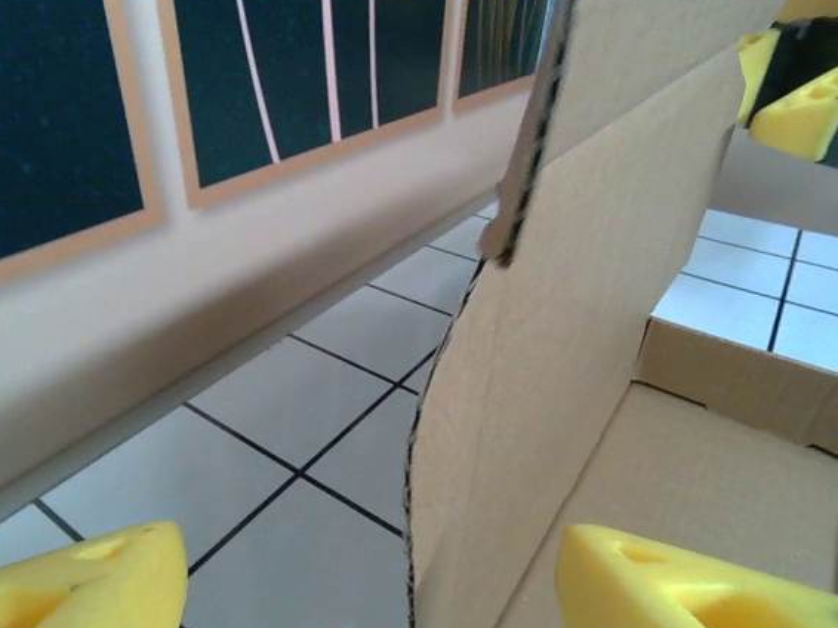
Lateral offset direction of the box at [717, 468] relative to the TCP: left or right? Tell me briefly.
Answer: Pretty sure it's right.
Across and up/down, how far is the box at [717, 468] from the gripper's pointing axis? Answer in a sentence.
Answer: The gripper should go 20.3 centimetres to the right and 14.4 centimetres down.
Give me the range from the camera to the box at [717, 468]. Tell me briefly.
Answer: 33.6 centimetres.
